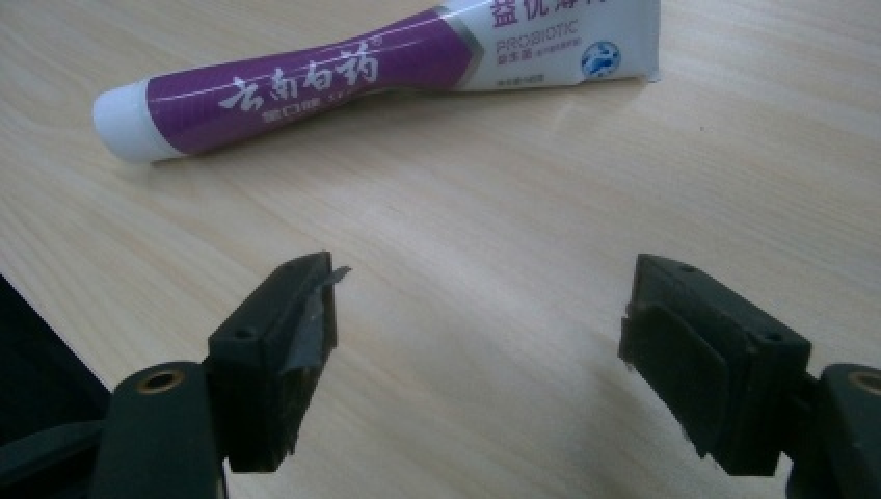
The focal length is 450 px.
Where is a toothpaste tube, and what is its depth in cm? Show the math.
Pixel: (395, 67)
Edge pixels: (92, 115), (660, 23)
Apparent size = √((660 - 92)² + (115 - 23)²) = 575 px
Actual size ≈ 19.5 cm
Distance from the camera = focal length · actual size / apparent size = 450 · 19.5 / 575 = 15.3 cm
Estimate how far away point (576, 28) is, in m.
0.145
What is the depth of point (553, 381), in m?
0.120
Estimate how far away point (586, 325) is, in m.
0.125
